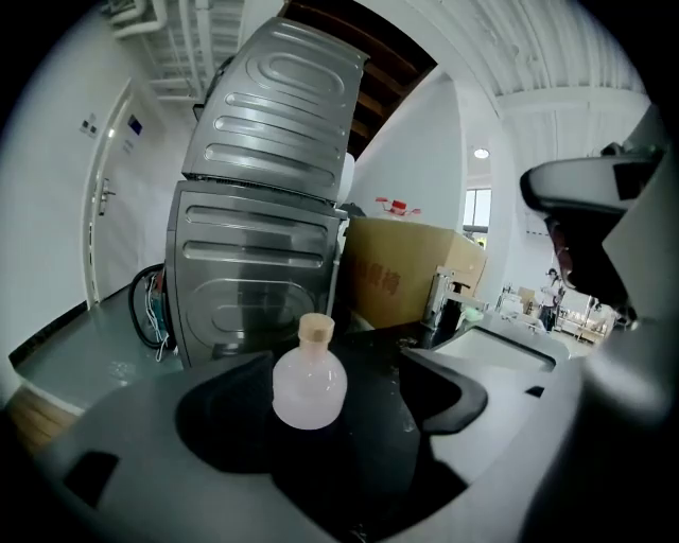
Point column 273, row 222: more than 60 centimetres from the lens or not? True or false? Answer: False.
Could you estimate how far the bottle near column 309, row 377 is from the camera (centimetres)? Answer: About 12.1 centimetres from the camera.
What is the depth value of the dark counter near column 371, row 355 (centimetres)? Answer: I'd estimate 25.1 centimetres.
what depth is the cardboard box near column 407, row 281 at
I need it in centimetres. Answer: Maybe 51.6 centimetres.
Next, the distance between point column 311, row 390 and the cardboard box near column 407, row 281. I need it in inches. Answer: ~18.8 inches
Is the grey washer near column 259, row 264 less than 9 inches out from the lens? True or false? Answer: False.
